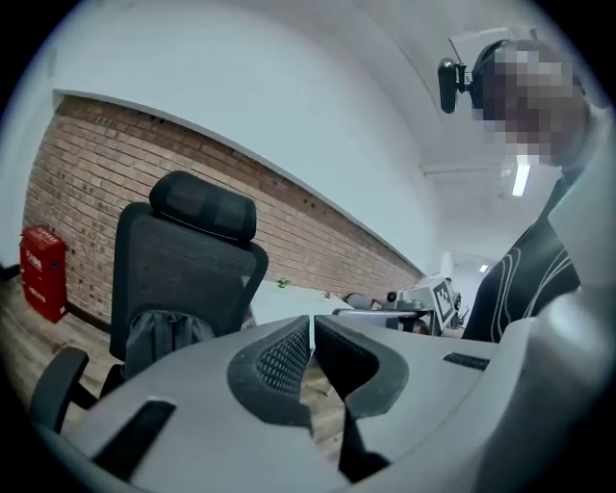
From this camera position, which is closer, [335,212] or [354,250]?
[335,212]

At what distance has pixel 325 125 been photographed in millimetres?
839

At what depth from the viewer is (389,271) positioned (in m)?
1.828

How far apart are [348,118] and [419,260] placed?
7.564 feet

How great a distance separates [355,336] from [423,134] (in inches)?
103.29

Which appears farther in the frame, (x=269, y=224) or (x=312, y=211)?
(x=312, y=211)

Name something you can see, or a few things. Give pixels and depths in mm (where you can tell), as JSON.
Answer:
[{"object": "bag", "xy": [159, 337]}, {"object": "chair", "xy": [183, 259], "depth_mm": 375}]

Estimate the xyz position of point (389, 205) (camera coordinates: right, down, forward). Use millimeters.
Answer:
(829, -411, 1348)

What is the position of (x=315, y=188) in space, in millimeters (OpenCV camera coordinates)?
(45, -369, 894)

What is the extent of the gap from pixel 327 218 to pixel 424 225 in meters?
1.942

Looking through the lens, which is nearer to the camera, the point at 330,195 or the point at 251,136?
the point at 251,136

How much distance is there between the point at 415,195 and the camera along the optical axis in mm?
1652

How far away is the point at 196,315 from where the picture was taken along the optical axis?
1.263 ft

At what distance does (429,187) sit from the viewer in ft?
6.308

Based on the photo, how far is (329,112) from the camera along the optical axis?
829mm

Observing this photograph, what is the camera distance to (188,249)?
385 millimetres

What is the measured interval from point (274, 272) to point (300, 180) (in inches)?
25.38

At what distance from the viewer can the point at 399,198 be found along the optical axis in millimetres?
1443
